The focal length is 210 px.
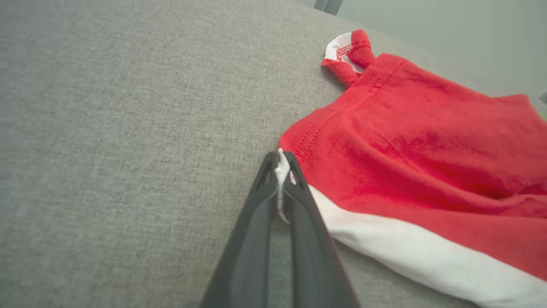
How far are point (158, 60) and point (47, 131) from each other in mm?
74

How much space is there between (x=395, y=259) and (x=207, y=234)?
0.085 meters

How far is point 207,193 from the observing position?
0.323 ft

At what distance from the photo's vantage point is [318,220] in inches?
2.56

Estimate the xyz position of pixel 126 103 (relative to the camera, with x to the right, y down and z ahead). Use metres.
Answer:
(-0.082, -0.022, 0.113)

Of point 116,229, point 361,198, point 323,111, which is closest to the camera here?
point 116,229

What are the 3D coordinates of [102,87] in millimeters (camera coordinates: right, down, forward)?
(-98, -32, 114)

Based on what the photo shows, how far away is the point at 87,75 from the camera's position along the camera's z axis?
0.117 m

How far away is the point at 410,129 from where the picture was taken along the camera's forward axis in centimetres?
12.5

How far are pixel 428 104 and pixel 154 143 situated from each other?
0.171 meters

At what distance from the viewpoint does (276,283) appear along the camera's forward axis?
0.087m

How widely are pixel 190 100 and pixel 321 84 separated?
0.335 ft

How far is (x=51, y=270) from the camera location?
69mm

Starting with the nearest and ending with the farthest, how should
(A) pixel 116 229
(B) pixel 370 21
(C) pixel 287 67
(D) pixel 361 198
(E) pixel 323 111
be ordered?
(A) pixel 116 229 < (D) pixel 361 198 < (E) pixel 323 111 < (C) pixel 287 67 < (B) pixel 370 21

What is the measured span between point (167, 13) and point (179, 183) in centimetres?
15.9

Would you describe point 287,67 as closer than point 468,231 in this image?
No

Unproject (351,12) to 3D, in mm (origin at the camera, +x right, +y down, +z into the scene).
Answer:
(218, -378, 591)

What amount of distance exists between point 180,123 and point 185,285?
7.8 centimetres

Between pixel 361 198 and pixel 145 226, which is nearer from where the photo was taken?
pixel 145 226

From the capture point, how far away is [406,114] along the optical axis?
5.24 inches

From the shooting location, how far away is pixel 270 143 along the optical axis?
12.3 centimetres

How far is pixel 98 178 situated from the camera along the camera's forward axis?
0.089m
